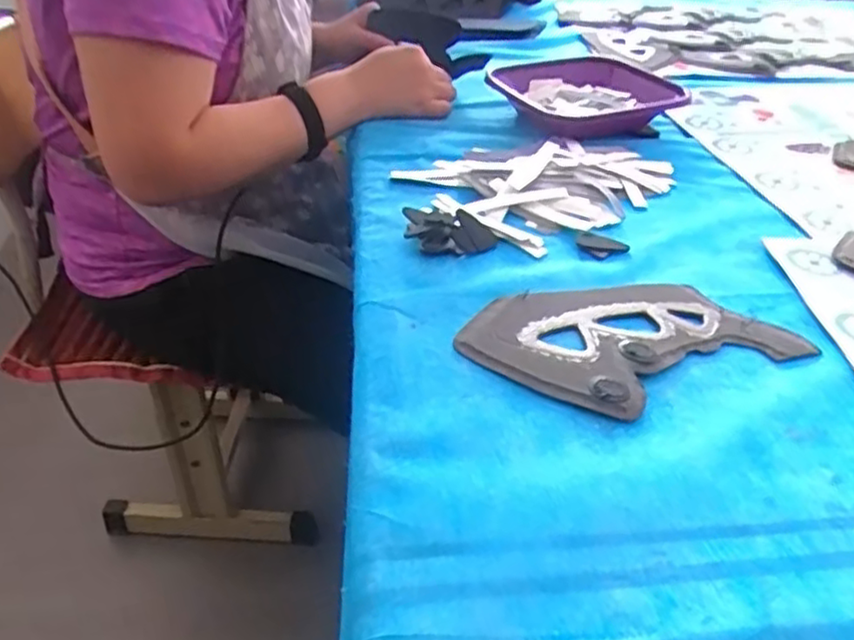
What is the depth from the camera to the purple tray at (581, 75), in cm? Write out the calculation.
Opposite edges: (485, 75), (689, 101)
Physical span across the view ~ 23.3 cm
Span in pixels = sqrt((689 - 485)**2 + (101 - 75)**2) = 206 px
Focal length ~ 700 px
Depth = focal length * physical span / span in pixels = 700 * 23.3 / 206 = 79.2 cm
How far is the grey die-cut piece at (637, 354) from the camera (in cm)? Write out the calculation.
Opposite edges: (476, 363), (804, 338)
Physical span across the view ~ 21.9 cm
Span in pixels = sqrt((804 - 476)**2 + (363 - 338)**2) = 329 px
Depth = focal length * physical span / span in pixels = 700 * 21.9 / 329 = 46.6 cm
